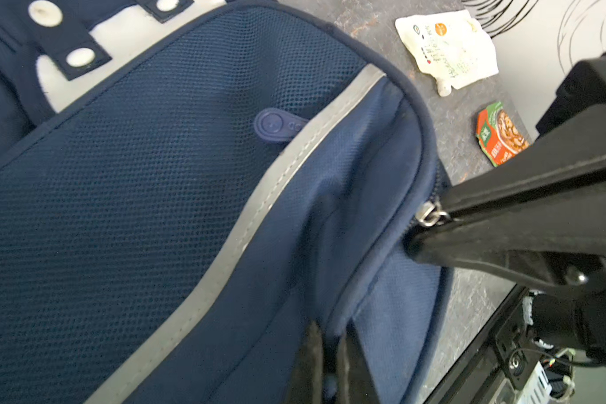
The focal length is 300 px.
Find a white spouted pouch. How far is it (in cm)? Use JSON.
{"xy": [450, 46], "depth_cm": 53.3}
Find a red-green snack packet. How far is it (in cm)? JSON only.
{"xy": [503, 142], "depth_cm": 53.0}
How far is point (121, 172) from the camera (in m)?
0.131
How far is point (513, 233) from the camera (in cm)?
9.7
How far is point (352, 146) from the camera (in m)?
0.114
